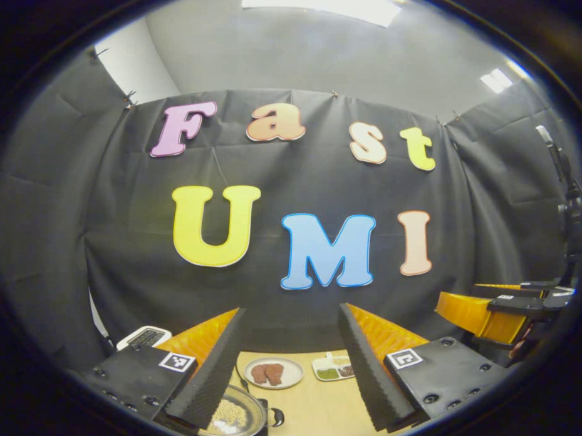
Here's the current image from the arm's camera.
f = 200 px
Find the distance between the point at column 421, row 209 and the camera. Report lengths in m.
It's 0.782 m away.
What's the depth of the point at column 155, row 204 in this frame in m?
Approximately 0.680 m.
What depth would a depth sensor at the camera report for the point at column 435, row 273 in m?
That's 0.750 m.
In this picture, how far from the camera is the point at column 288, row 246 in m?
Roughly 0.711 m.
